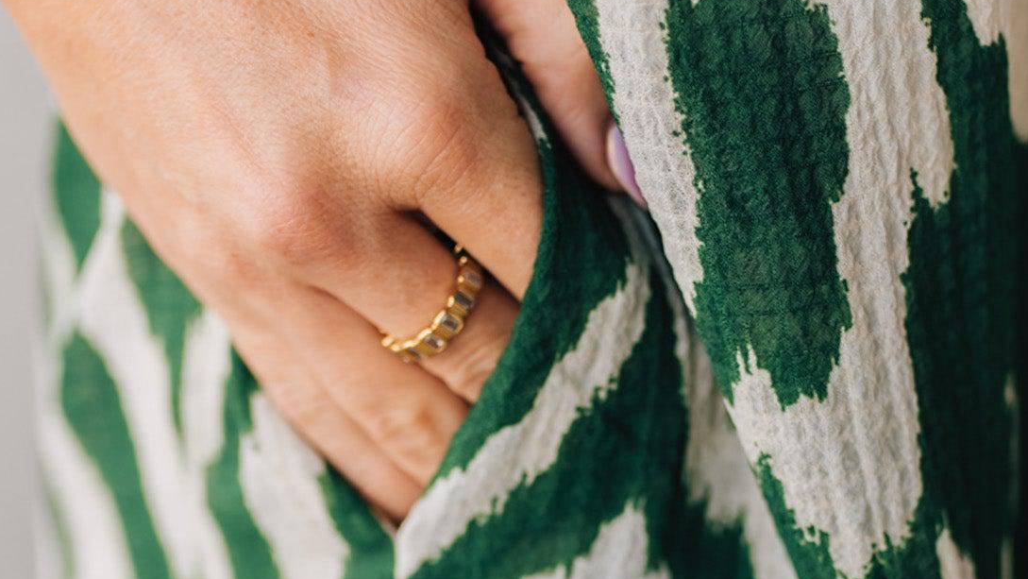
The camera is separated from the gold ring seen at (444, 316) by 30 cm.
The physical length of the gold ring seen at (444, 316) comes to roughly 2 cm.
